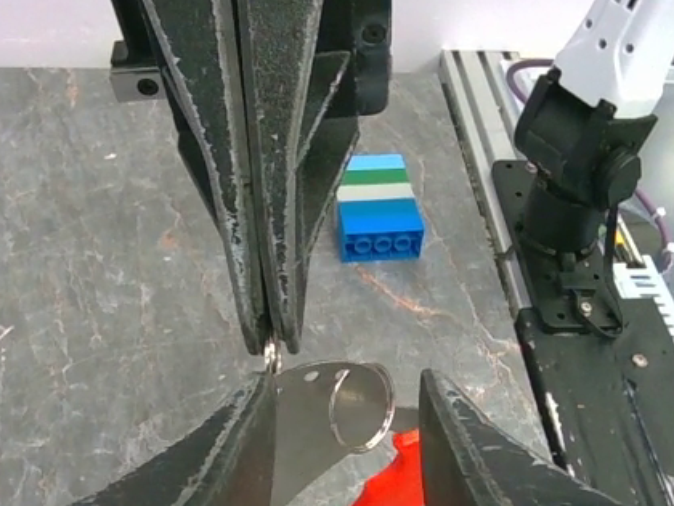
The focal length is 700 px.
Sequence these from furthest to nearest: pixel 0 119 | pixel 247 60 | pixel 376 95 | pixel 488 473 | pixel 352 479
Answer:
pixel 0 119 > pixel 352 479 > pixel 376 95 > pixel 247 60 > pixel 488 473

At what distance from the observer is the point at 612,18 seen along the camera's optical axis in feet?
1.440

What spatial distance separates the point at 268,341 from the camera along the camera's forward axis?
153 mm

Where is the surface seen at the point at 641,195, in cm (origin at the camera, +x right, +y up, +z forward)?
(27.6, 5.2, 62.7)

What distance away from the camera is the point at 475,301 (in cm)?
53.9

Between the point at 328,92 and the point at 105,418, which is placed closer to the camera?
the point at 328,92

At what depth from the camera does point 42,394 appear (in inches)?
18.11

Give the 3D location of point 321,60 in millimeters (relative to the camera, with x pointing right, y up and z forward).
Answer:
(-4, 49, 180)

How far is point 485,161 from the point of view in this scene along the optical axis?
658 mm

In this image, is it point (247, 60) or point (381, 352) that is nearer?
point (247, 60)

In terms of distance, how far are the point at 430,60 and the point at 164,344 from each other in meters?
0.485

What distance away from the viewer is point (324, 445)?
159 mm

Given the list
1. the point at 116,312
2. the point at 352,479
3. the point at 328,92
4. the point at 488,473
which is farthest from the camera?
the point at 116,312

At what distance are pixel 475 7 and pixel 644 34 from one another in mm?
370

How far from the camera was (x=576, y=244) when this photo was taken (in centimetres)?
54.9

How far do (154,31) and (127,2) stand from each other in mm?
47

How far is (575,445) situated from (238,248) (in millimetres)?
378

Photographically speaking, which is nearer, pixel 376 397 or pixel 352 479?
pixel 376 397

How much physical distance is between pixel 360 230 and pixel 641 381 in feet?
0.769

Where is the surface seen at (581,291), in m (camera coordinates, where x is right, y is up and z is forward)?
(0.190, -0.030, 0.535)

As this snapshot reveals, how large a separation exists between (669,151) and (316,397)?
64.3 cm

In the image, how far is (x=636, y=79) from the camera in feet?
1.462

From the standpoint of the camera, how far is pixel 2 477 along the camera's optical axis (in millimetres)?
417
